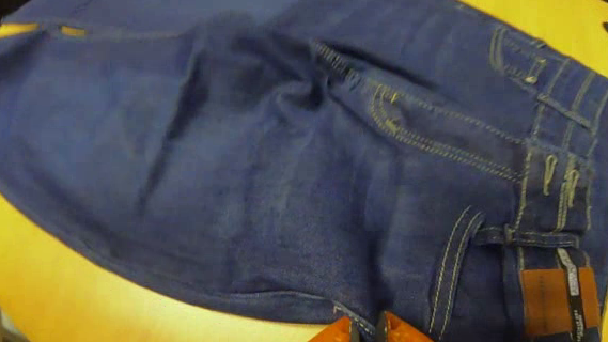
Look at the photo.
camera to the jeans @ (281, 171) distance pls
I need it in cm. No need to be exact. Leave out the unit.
20

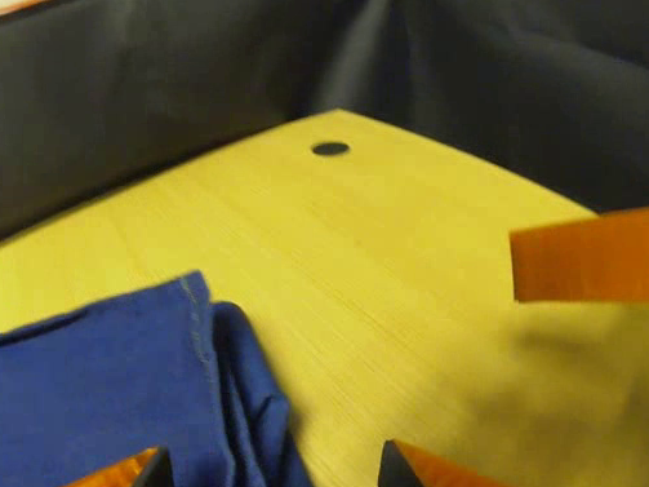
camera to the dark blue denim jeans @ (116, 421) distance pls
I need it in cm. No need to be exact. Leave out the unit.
21

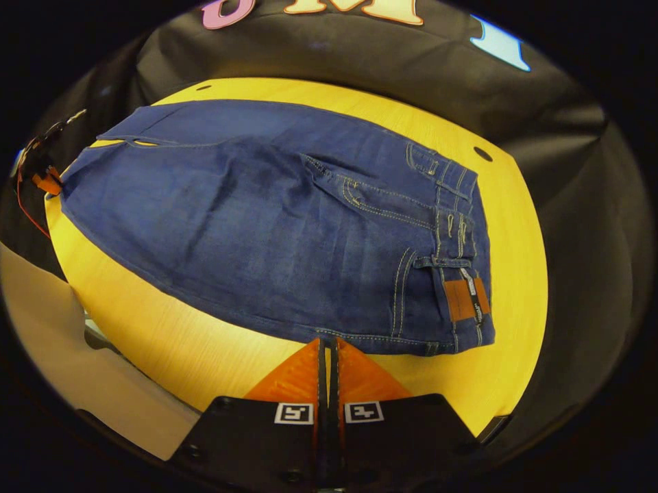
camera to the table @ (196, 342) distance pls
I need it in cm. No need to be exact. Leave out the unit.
14

